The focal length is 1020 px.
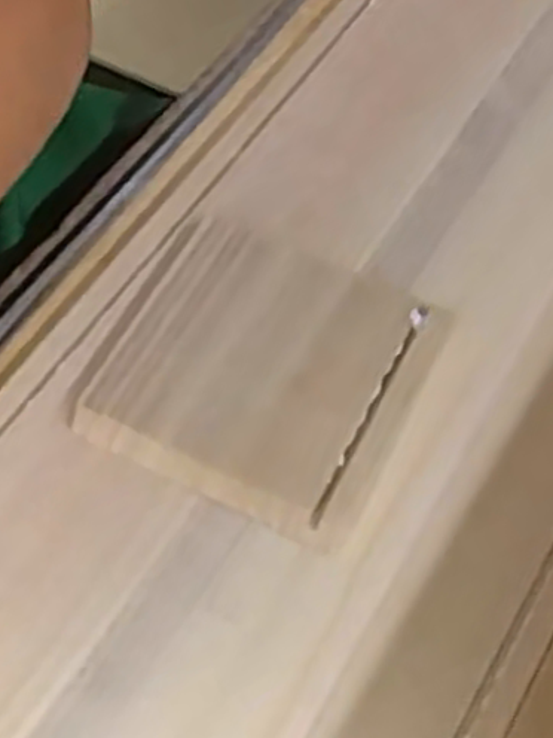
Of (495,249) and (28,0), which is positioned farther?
(495,249)

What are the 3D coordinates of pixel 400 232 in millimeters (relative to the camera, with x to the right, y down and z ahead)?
(46, -50, 374)

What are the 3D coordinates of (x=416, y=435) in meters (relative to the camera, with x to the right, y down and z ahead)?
(0.045, 0.021, 0.324)

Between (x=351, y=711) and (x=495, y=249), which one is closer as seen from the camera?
(x=351, y=711)

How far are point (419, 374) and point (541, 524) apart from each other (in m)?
0.062

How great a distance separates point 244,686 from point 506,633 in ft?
0.258

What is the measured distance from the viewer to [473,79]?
1.356 ft

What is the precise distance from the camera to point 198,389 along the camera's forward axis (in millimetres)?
332

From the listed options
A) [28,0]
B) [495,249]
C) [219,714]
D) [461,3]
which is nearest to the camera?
[219,714]

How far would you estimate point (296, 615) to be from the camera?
0.301 meters

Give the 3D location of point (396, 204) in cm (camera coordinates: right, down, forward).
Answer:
(4.5, -6.2, 38.2)

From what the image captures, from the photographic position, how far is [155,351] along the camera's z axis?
13.31 inches

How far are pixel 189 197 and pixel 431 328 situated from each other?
0.346ft

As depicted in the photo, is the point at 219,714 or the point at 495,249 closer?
the point at 219,714

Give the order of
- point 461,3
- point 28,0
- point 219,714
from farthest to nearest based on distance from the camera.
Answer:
point 461,3 > point 28,0 > point 219,714

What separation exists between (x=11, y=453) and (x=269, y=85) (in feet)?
0.613

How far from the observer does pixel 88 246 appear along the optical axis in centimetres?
38.9

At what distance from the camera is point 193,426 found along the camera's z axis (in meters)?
0.324

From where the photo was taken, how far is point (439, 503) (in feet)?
1.037

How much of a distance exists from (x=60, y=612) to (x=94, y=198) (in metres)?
0.181

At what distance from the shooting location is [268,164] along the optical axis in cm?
38.8

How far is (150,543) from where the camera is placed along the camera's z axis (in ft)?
1.014

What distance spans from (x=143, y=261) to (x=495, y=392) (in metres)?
0.133
